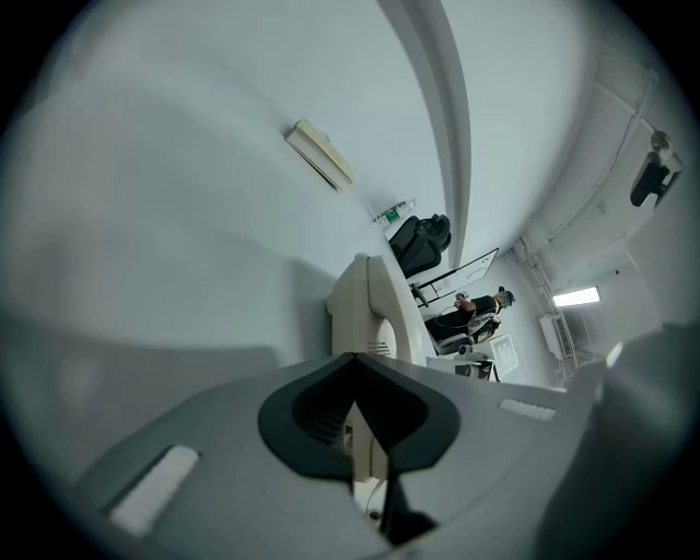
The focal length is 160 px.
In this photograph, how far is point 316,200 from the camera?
31.0 centimetres

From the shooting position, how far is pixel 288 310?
0.14 metres

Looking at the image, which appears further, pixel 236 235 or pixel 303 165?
pixel 303 165

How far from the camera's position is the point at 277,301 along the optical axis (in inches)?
5.31

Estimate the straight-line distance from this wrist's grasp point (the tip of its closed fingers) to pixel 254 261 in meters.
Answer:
0.12

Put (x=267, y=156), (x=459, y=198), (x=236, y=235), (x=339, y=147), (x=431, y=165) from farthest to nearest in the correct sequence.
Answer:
(x=459, y=198)
(x=431, y=165)
(x=339, y=147)
(x=267, y=156)
(x=236, y=235)

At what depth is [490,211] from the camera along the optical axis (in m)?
1.32

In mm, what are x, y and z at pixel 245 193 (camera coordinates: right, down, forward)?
(-116, -91, 149)

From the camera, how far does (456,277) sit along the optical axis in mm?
1857

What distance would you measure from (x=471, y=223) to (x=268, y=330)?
6.325 ft

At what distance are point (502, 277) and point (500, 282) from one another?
0.460 ft

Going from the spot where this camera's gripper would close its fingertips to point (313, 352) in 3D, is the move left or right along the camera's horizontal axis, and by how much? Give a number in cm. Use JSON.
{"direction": "left", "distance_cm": 4.4}

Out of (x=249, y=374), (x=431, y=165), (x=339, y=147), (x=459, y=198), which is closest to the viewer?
(x=249, y=374)

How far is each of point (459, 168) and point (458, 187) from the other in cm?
20.2

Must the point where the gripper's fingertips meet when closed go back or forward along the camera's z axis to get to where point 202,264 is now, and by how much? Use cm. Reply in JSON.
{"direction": "back", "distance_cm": 2.1}

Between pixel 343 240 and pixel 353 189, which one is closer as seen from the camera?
pixel 343 240

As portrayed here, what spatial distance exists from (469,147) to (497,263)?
11.518 feet

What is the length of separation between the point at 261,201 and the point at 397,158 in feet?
3.10

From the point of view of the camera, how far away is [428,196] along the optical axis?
114.3cm

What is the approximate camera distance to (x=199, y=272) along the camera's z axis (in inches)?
3.35

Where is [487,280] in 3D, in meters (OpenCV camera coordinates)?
(2.961, 0.076, 3.052)

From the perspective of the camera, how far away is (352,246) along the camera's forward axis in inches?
14.72

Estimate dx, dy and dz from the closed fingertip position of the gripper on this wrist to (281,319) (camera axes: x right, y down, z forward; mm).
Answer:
(-67, -17, 20)

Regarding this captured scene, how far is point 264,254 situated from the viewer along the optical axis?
0.14 metres

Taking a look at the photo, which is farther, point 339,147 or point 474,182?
point 474,182

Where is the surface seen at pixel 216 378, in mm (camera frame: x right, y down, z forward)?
(-77, 57, 68)

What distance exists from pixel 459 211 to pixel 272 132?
5.525 feet
